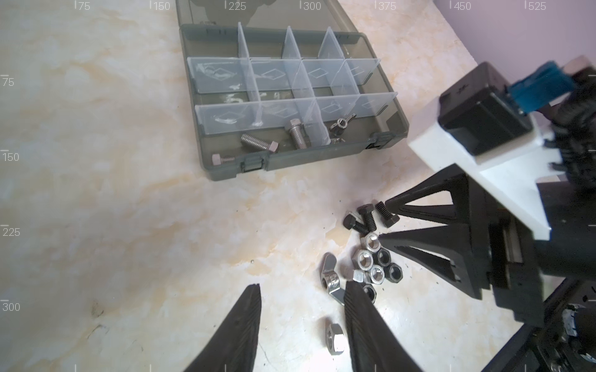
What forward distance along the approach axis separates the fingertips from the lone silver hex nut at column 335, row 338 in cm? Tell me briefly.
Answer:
6.2 cm or so.
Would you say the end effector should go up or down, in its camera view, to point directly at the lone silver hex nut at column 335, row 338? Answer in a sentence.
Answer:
It has to go down to point at the lone silver hex nut at column 335, row 338.
